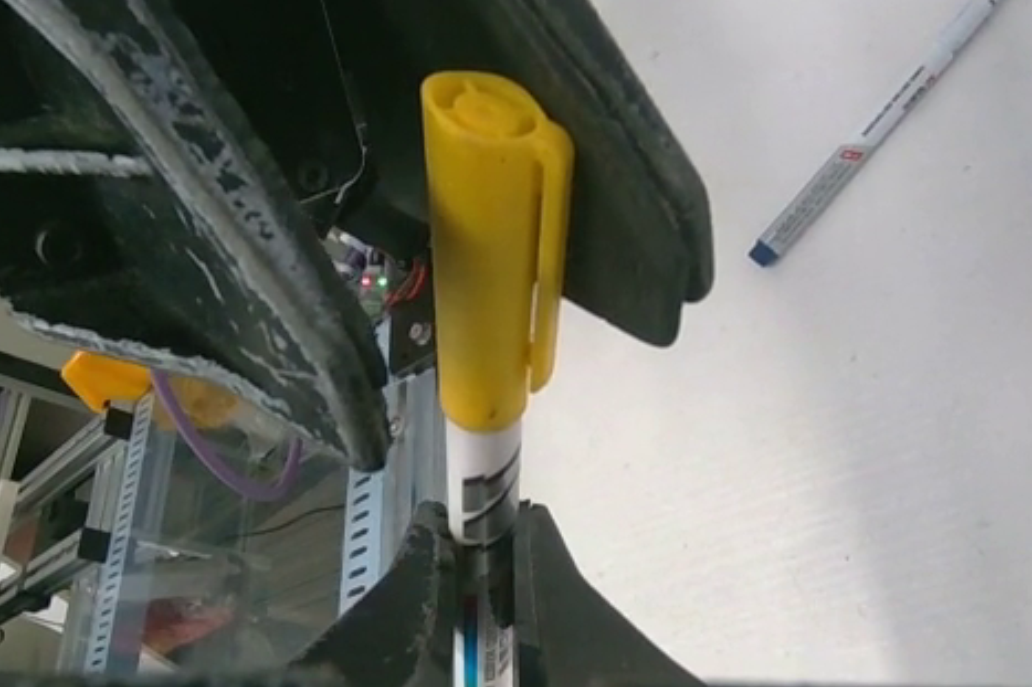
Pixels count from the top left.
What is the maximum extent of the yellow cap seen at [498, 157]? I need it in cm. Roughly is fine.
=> 4
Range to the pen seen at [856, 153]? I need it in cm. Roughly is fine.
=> 32
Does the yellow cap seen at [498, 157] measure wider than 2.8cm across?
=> nope
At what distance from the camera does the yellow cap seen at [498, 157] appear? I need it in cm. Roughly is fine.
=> 8
